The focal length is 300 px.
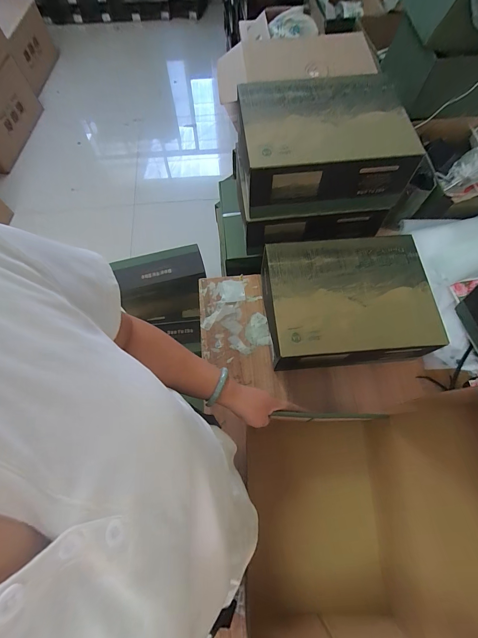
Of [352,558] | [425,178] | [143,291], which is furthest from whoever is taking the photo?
[143,291]

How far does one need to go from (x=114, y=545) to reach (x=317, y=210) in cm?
65.7

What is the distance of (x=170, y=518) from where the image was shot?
0.22m

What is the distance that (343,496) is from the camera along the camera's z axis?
59.3cm

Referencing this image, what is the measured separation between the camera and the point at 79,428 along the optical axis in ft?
0.61

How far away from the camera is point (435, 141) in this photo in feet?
2.70

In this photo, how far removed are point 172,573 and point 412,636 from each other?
0.48m

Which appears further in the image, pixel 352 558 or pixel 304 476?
pixel 304 476

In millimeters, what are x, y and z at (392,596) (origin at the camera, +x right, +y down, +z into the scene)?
(247, 446, 486)

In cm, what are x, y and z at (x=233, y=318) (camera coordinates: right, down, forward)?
(-1.3, -0.2, 73.5)

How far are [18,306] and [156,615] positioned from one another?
0.21 meters

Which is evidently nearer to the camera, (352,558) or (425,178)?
(352,558)

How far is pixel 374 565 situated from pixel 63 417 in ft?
1.99

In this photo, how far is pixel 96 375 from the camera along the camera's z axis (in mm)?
217

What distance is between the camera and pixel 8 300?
19.5 centimetres

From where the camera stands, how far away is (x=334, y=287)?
0.61 m

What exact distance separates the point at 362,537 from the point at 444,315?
49.2cm

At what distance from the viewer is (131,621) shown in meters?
0.17

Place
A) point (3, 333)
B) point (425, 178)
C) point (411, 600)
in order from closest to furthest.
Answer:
1. point (3, 333)
2. point (411, 600)
3. point (425, 178)

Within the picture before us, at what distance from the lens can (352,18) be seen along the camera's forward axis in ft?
3.66

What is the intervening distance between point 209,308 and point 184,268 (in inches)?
14.70

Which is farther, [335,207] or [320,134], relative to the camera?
[335,207]

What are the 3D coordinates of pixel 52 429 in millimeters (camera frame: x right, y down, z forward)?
(-109, 64, 176)
